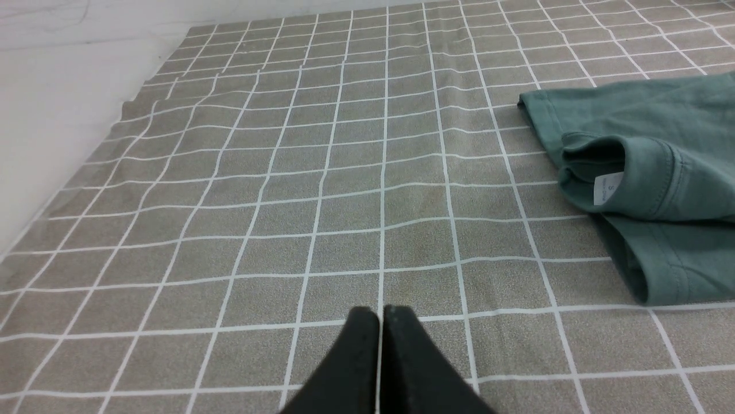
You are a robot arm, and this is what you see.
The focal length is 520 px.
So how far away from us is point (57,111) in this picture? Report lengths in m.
Roughly 0.585 metres.
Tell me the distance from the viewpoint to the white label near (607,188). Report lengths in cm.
Roughly 29.5 centimetres.
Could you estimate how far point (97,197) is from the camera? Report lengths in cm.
Roughly 42.7 centimetres.
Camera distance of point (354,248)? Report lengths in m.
Roughly 0.341 metres.
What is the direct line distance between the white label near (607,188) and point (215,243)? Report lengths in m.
Roughly 0.254 metres.
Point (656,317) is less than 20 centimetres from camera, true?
No.
